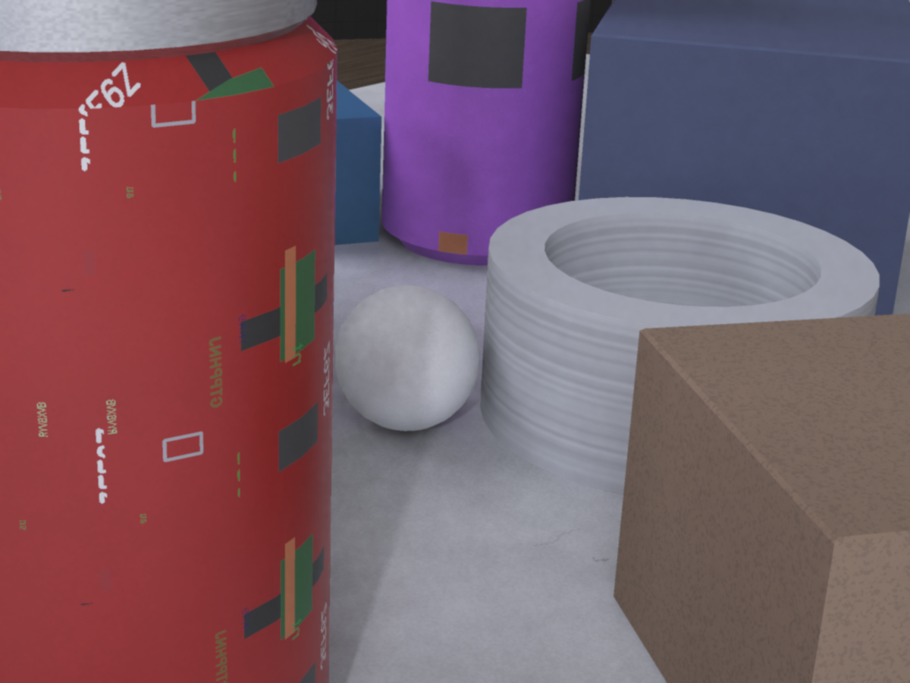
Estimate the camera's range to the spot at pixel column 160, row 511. 9.3 inches
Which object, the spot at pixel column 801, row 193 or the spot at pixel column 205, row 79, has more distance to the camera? the spot at pixel column 801, row 193
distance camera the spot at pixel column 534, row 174 21.0 inches
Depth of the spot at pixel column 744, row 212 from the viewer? 18.2 inches
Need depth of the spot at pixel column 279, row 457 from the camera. 9.8 inches
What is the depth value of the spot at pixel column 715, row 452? 11.3 inches
